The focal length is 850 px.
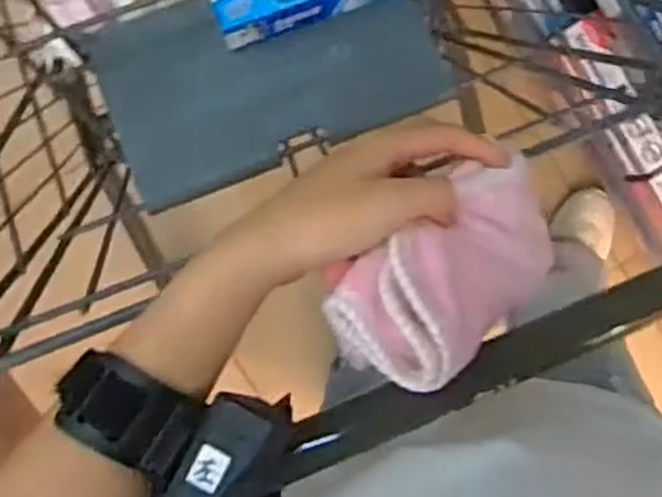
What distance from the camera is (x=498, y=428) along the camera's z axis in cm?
46.6

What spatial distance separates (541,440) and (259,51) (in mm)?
408

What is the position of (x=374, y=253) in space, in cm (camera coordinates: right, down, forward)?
(2.1, 0.2, 39.8)

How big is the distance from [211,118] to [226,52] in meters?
0.055

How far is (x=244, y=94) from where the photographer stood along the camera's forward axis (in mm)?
707

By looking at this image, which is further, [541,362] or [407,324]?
[541,362]

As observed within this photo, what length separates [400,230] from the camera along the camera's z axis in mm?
403

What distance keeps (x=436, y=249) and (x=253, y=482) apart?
0.430 feet

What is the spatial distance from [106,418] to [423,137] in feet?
0.647

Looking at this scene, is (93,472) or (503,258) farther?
(503,258)

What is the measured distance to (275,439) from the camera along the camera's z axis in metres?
0.383

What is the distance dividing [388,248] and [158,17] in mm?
365

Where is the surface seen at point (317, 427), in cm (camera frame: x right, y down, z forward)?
(-0.5, 8.1, 39.6)

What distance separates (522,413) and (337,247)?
18.3 cm

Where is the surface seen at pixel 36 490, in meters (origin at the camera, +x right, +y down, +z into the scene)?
(-0.118, 0.098, 0.374)

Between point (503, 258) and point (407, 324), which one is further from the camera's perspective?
point (503, 258)

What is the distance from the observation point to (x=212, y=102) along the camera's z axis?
697 millimetres

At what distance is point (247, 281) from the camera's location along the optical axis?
0.388m

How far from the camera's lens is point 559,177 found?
4.579 feet

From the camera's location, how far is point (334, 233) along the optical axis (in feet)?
1.286

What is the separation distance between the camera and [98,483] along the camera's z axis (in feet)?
1.268
